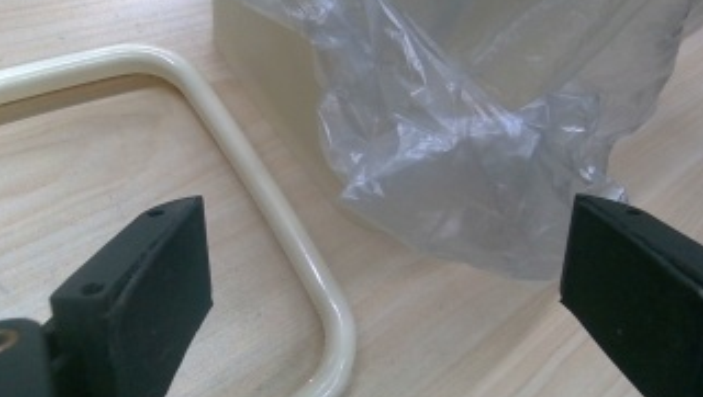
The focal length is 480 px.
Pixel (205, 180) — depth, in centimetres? 18.9
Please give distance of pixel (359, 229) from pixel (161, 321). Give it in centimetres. 12.8
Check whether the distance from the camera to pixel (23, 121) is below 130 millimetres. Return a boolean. false
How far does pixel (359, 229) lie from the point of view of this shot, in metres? 0.199
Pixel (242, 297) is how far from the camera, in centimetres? 17.2
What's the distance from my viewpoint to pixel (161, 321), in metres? 0.075
